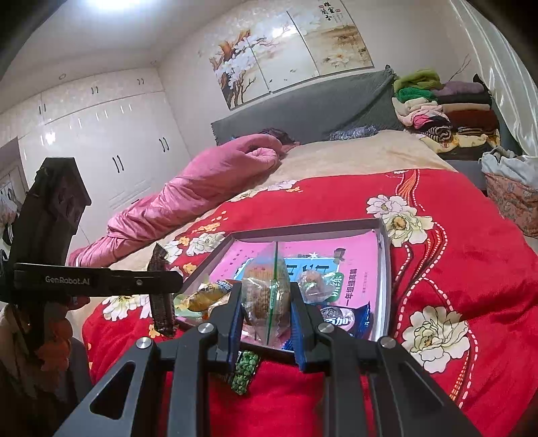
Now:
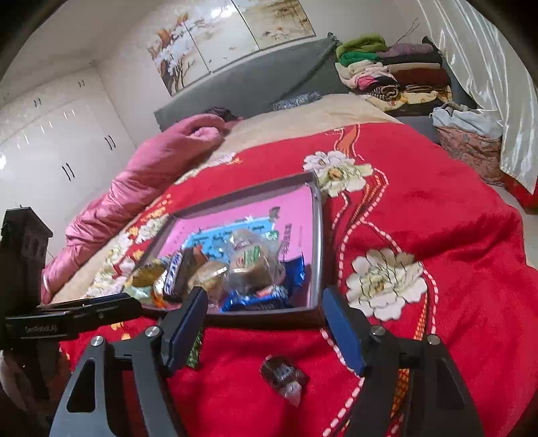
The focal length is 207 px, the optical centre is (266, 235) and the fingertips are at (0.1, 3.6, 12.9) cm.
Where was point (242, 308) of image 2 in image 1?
[306, 348]
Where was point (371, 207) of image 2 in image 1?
[432, 264]
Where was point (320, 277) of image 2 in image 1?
[384, 327]
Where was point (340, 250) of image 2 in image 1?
[402, 303]
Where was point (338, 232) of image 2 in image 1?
[401, 285]
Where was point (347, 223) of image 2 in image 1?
[410, 278]
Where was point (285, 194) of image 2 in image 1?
[351, 236]
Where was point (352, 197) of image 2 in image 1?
[415, 251]
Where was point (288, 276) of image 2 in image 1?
[355, 323]
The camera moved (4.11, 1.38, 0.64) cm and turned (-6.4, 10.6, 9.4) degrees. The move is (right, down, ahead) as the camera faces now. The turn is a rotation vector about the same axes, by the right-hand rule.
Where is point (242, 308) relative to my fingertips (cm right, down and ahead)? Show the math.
In image 1: (306, 348)
Lens distortion: too large to triangulate
Depth ≈ 17.3 cm
Right of the camera ≈ -2.1 cm
Down from the camera ≈ 6.4 cm
Offset = (right, down, depth) − fingertips = (-2.1, 6.4, 17.3) − (0.1, 3.6, 12.9) = (-2.2, 2.8, 4.4) cm
Between the fingers? no
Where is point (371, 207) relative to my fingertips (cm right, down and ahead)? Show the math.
In image 1: (432, 264)
Lens distortion: too large to triangulate
Depth ≈ 21.3 cm
Right of the camera ≈ 11.9 cm
Down from the camera ≈ -3.2 cm
Offset = (right, down, depth) − fingertips = (11.9, -3.2, 21.3) − (0.1, 3.6, 12.9) = (11.8, -6.8, 8.4) cm
Between the fingers? no
